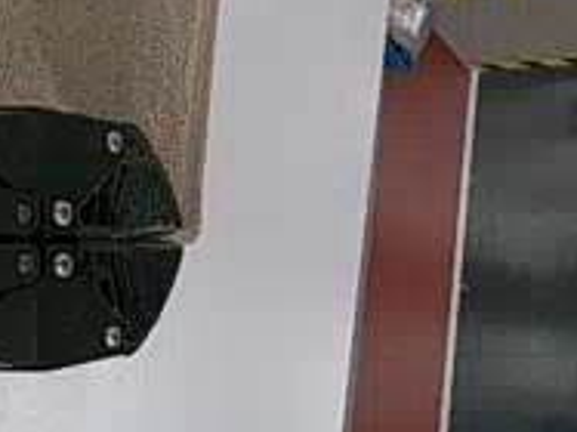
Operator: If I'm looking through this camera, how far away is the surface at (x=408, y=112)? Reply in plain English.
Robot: 8.5 ft from the camera.
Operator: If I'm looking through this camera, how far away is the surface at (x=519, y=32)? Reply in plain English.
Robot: 8.3 ft from the camera.
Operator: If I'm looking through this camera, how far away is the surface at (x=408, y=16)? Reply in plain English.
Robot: 7.2 ft from the camera.
